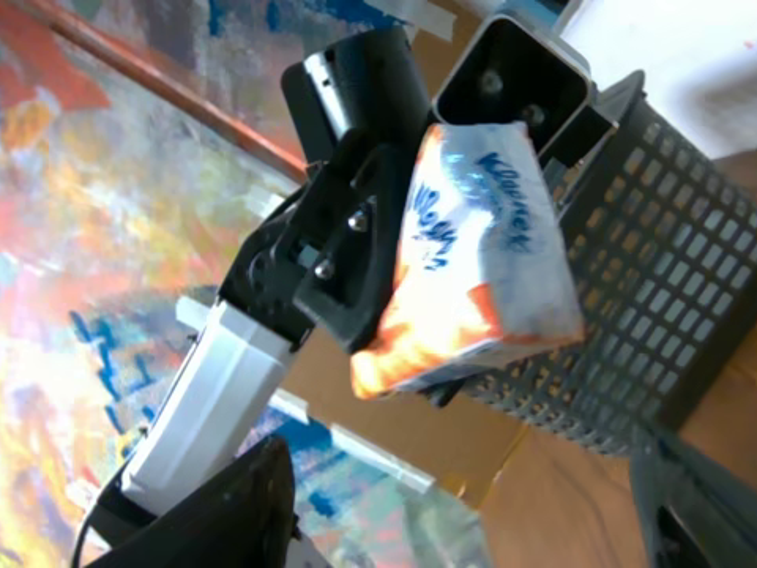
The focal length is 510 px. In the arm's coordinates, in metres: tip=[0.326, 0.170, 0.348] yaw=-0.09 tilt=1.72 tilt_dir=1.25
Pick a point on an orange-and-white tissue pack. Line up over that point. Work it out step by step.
Orange-and-white tissue pack: pixel (481, 310)
Where the gripper would land: below the picture
Gap right in the picture ≈ 0.027 m
Gap up in the picture ≈ 0.008 m
Picture right, in the arm's axes = (cos(yaw), sin(yaw)) = (cos(-0.09), sin(-0.09)) = (0.996, -0.090)
Picture up, in the arm's axes = (-sin(yaw), cos(yaw)) = (0.090, 0.996)
Move = gap right × picture right + gap up × picture up = 0.027 × (0.996, -0.090) + 0.008 × (0.090, 0.996) = (0.028, 0.006) m
New position = tip + move = (0.326, 0.170) + (0.028, 0.006) = (0.354, 0.176) m
Distance to move = √(0.028² + 0.006²) = 0.029 m
Lined up before moving (within 0.02 m)? 0.029 ≥ 0.02, so no
